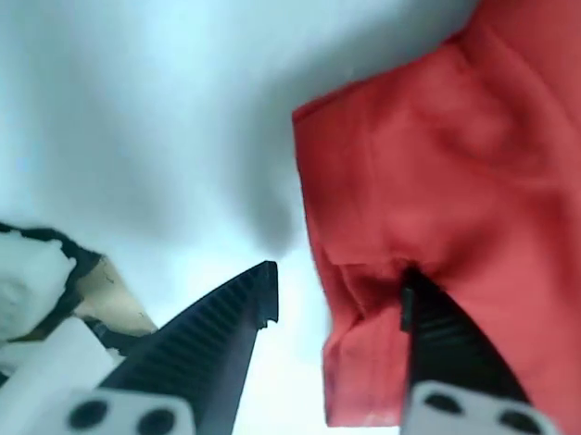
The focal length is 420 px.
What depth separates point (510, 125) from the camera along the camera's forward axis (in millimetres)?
93

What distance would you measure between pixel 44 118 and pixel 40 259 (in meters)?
0.045

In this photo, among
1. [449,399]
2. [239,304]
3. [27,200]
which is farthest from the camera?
[27,200]

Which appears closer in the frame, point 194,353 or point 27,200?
point 194,353

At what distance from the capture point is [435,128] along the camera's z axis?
3.88 inches

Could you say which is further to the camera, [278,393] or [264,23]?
[278,393]

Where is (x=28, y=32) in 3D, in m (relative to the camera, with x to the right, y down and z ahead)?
(-0.067, -0.047, 0.108)

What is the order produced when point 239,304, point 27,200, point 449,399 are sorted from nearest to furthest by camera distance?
point 449,399
point 239,304
point 27,200

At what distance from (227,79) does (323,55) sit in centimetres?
2.4

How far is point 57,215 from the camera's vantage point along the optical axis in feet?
0.448

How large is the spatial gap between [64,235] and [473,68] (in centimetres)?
13.0

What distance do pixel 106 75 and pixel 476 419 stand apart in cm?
11.3

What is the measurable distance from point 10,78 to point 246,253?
0.080 m

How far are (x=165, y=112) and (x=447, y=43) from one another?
70 mm

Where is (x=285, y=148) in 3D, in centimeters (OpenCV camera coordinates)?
(-0.1, -1.8, 10.7)

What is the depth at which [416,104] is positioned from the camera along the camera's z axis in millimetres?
95

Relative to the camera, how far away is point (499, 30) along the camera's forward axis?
3.33 inches

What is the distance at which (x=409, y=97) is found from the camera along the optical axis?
9.4cm

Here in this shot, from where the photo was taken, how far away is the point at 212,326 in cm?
10.1

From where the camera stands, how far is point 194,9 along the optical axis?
9.6 centimetres

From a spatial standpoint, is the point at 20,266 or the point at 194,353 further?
the point at 20,266

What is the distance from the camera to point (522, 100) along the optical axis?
9.0 cm

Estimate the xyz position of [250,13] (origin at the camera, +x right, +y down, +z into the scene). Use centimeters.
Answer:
(-0.9, -4.5, 9.3)
